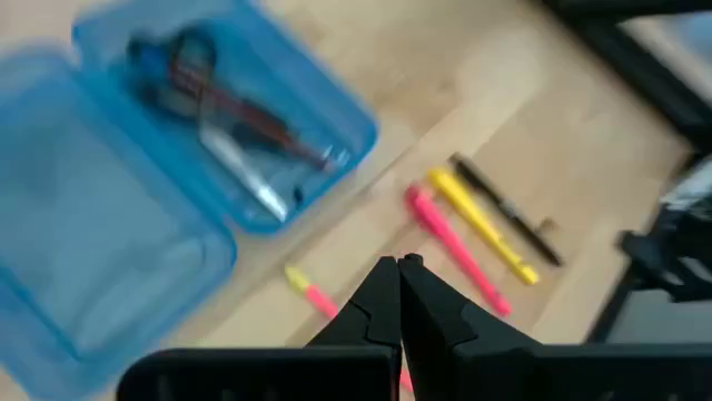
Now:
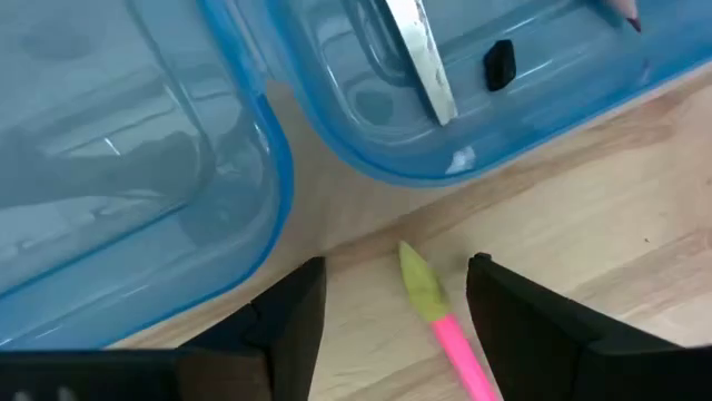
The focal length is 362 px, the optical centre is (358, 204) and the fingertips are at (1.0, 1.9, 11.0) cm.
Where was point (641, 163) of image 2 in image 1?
[366, 212]
